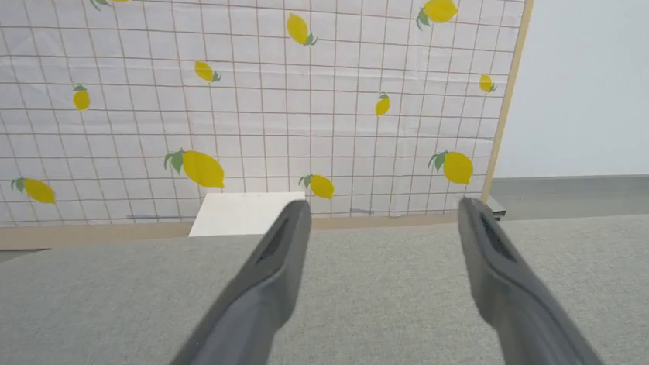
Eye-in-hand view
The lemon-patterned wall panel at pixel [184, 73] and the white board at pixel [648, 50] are 116 cm apart.
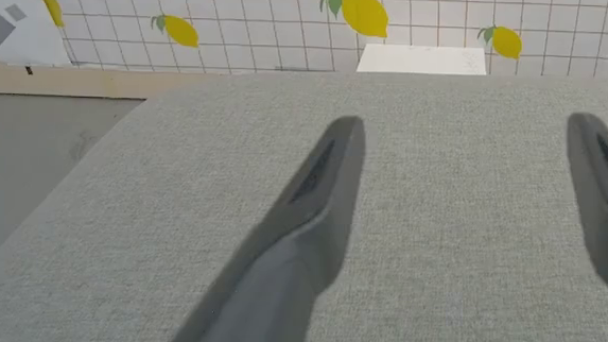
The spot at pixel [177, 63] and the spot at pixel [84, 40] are 17 cm apart.
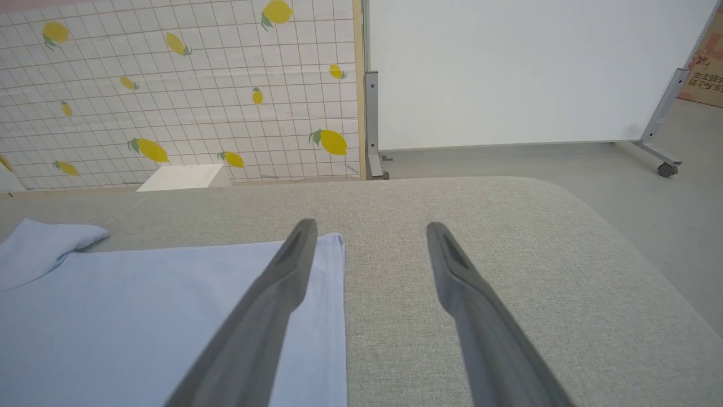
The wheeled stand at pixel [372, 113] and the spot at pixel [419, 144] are 22 cm apart.
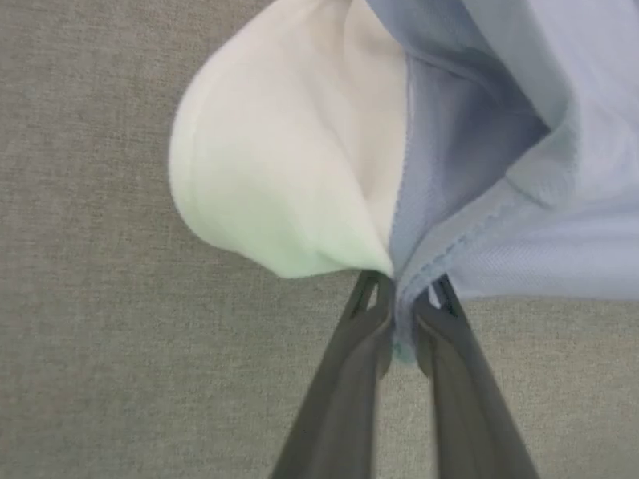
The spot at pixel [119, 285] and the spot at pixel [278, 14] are 13 cm apart.
